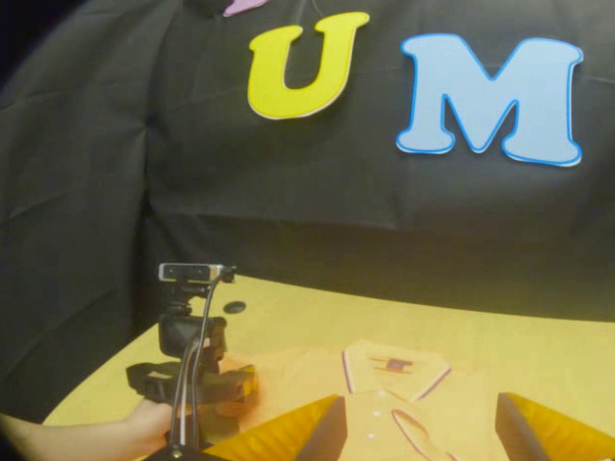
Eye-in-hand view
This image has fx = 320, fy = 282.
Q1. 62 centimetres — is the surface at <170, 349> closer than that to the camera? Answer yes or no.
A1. yes

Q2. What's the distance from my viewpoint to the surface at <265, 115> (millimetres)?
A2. 685 millimetres

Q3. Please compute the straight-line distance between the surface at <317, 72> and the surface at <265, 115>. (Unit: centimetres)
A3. 15.7 centimetres

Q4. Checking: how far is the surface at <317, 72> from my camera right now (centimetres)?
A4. 62.1 centimetres

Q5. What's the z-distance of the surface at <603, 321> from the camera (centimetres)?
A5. 41.8 centimetres

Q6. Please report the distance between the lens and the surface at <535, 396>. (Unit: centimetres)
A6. 30.2 centimetres

